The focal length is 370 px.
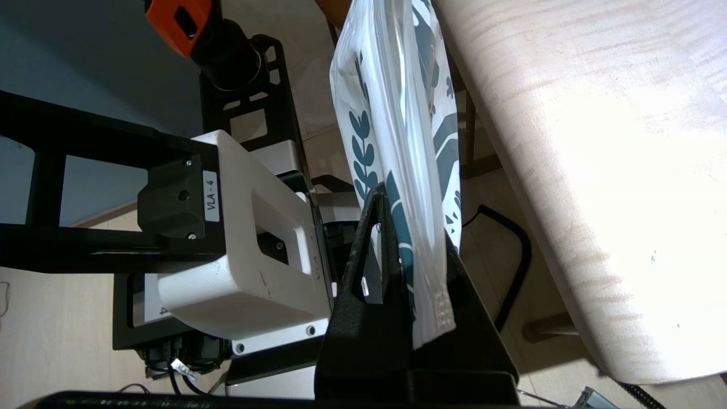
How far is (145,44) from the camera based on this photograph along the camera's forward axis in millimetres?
832

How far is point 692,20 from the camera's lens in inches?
10.78

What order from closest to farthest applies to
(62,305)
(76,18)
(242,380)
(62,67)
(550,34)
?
(550,34) < (242,380) < (76,18) < (62,67) < (62,305)

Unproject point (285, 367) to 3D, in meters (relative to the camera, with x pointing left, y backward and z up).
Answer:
(0.100, -0.450, -0.202)

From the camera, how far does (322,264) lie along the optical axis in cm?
50.5

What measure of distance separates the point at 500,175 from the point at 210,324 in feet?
3.019

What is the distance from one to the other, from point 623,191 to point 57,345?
68.61 inches

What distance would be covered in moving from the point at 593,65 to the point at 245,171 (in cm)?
30.3

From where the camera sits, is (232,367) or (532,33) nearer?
(532,33)

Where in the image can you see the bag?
(391, 113)

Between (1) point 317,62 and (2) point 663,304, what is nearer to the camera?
(2) point 663,304

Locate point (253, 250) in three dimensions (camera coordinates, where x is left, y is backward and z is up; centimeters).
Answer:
(9.4, -30.3, -3.8)

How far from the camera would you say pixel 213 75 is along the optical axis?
0.575 meters

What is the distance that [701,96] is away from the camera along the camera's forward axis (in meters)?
0.256

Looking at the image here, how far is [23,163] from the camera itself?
105.1 cm

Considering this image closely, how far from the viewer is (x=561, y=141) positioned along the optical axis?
27.5cm

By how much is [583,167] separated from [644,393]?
34.46 inches

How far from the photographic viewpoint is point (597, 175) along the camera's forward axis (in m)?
0.259
